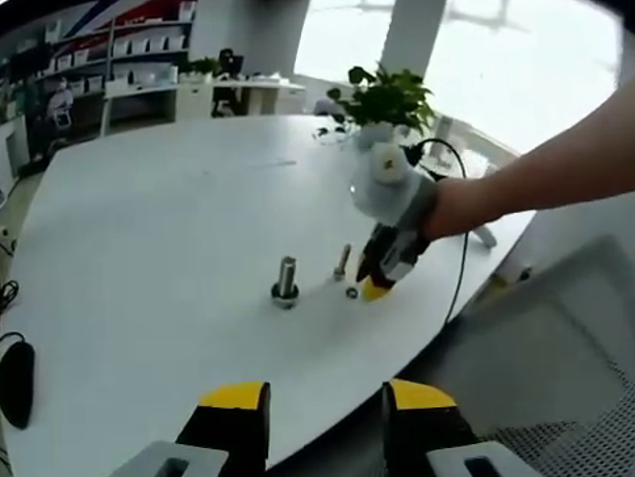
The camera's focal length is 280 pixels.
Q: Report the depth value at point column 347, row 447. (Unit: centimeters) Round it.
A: 22 cm
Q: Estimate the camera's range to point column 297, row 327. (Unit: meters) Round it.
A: 0.32 m
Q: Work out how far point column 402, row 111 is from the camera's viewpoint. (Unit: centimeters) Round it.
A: 96 cm
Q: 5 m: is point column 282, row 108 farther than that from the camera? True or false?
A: False
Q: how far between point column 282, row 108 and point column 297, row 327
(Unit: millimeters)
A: 3302 mm
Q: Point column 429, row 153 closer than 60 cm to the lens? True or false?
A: False
